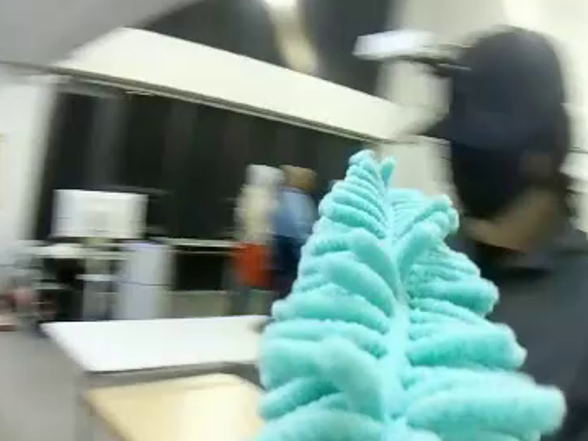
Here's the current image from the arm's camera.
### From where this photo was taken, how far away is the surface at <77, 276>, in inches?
214.5 in

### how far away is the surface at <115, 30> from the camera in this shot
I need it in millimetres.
4038 mm

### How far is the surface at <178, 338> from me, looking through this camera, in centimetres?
215.7 cm

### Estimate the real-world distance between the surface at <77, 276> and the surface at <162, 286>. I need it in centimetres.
86.0 cm

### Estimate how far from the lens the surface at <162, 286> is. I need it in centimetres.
576.9 cm

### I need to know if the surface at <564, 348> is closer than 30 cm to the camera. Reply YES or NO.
NO

